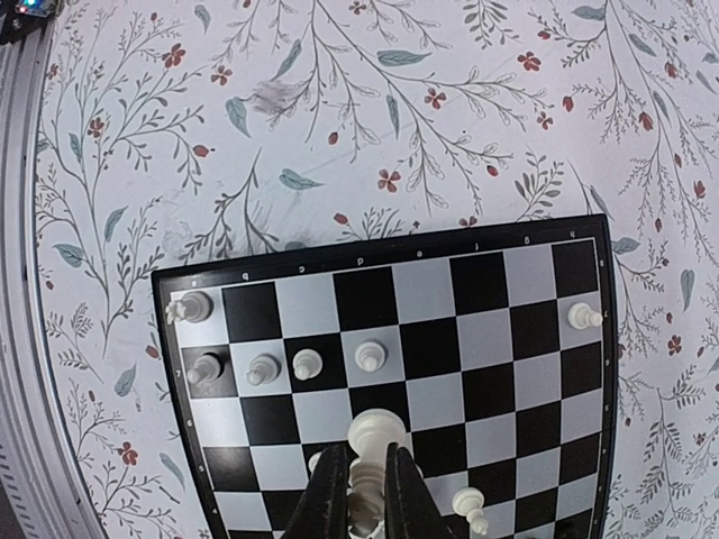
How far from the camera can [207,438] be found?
202 mm

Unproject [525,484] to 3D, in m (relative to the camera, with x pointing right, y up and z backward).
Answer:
(0.104, -0.138, -0.201)

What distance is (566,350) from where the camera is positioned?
20.3 centimetres

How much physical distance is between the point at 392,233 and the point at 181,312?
0.124m

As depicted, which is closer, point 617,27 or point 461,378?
point 461,378

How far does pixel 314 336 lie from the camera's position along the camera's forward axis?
20.2cm

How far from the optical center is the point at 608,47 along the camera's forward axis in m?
0.222

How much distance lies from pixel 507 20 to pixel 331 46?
12.8cm

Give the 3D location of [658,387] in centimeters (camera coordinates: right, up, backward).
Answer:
(22.4, -9.2, -21.9)

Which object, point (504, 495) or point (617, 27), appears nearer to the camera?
point (504, 495)

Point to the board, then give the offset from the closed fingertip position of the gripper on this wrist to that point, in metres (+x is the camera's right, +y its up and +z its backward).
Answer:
(517,371), offset (0.088, -0.008, -0.109)

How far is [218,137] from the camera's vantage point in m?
0.220

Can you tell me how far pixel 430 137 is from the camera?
0.220 metres

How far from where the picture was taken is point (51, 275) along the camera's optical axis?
8.60 inches

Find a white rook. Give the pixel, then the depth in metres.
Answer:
(191, 305), 0.193 metres

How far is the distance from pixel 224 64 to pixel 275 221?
11.7cm

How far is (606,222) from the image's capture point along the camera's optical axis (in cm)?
20.4

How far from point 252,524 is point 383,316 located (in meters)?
0.162
